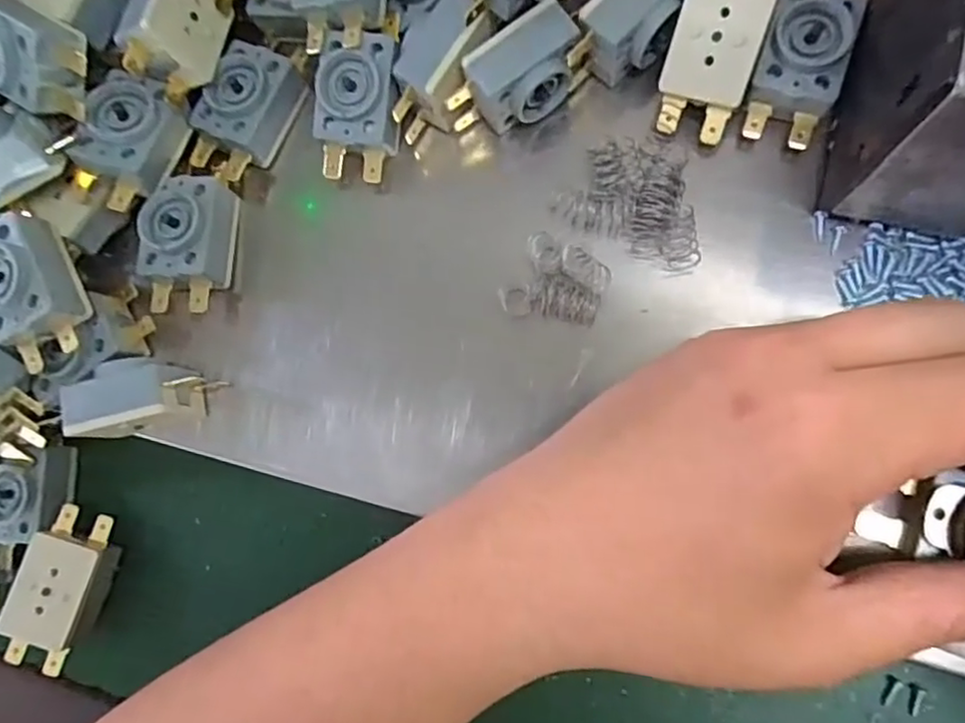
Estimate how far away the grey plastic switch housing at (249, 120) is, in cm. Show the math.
Opposite edges: (279, 53), (217, 177)
Physical size ≈ 5.1 cm
Apparent size = √((279 − 217)² + (177 − 53)²) = 139 px
Focal length ≈ 650 px
Depth = focal length × physical size ÷ apparent size = 650 × 5.1 ÷ 139 = 23.8 cm
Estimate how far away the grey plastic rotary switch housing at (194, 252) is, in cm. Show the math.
Opposite edges: (189, 175), (190, 312)
Physical size ≈ 4.9 cm
Apparent size = √((190 − 189)² + (312 − 175)²) = 137 px
Depth = focal length × physical size ÷ apparent size = 650 × 4.9 ÷ 137 = 23.2 cm
